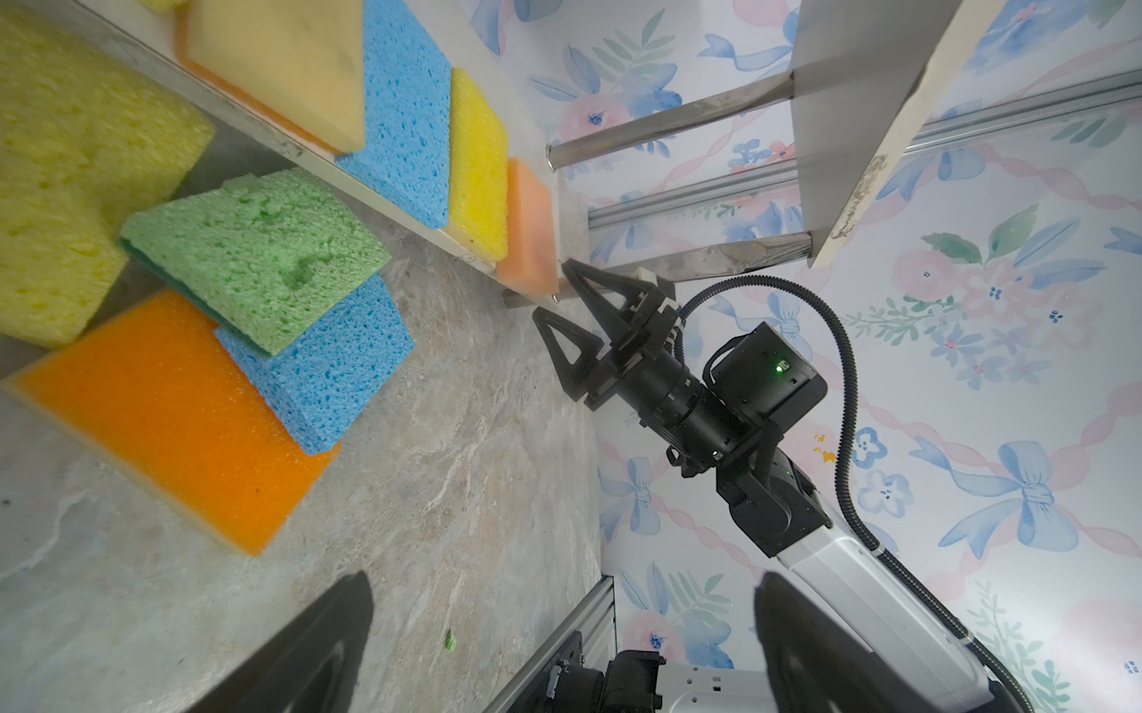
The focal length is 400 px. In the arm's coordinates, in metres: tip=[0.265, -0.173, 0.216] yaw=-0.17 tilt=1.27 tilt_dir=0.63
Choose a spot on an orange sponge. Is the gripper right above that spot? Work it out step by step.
Orange sponge: at (144, 387)
Spot straight below the gripper: (117, 553)
Gap right in the image ≈ -0.014 m (measured parallel to the ground, though from here the point appears right of the landing spot)
Gap up in the image ≈ 0.064 m
Image right, in the arm's axes = (cos(yaw), sin(yaw)) = (cos(-0.17), sin(-0.17)) = (0.986, -0.169)
Image up, in the arm's axes = (-sin(yaw), cos(yaw)) = (0.169, 0.986)
Move = gap right * image right + gap up * image up = -0.014 * (0.986, -0.169) + 0.064 * (0.169, 0.986) = (-0.003, 0.065) m
Target = tip + move = (0.265, -0.173) + (-0.003, 0.065) = (0.262, -0.108) m
Length of the move = sqrt((-0.003)^2 + 0.065^2) = 0.065 m
Lined up (within 0.02 m)? 0.065 >= 0.02, so no
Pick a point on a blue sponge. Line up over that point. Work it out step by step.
Blue sponge: at (319, 382)
Spot straight below the gripper: (117, 553)
Gap right in the image ≈ 0.052 m
Gap up in the image ≈ 0.080 m
Image right, in the arm's axes = (cos(yaw), sin(yaw)) = (cos(-0.17), sin(-0.17)) = (0.986, -0.169)
Image up, in the arm's axes = (-sin(yaw), cos(yaw)) = (0.169, 0.986)
Move = gap right * image right + gap up * image up = 0.052 * (0.986, -0.169) + 0.080 * (0.169, 0.986) = (0.065, 0.070) m
Target = tip + move = (0.265, -0.173) + (0.065, 0.070) = (0.330, -0.103) m
Length of the move = sqrt(0.065^2 + 0.070^2) = 0.096 m
Lined up before the move (within 0.02 m)? 0.096 >= 0.02, so no
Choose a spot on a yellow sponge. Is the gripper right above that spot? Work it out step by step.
Yellow sponge: at (477, 191)
Spot straight below the gripper: (117, 553)
Gap right in the image ≈ 0.113 m
Gap up in the image ≈ 0.228 m
Image right, in the arm's axes = (cos(yaw), sin(yaw)) = (cos(-0.17), sin(-0.17)) = (0.986, -0.169)
Image up, in the arm's axes = (-sin(yaw), cos(yaw)) = (0.169, 0.986)
Move = gap right * image right + gap up * image up = 0.113 * (0.986, -0.169) + 0.228 * (0.169, 0.986) = (0.150, 0.206) m
Target = tip + move = (0.265, -0.173) + (0.150, 0.206) = (0.415, 0.033) m
Length of the move = sqrt(0.150^2 + 0.206^2) = 0.255 m
Lined up (within 0.02 m)? 0.255 >= 0.02, so no
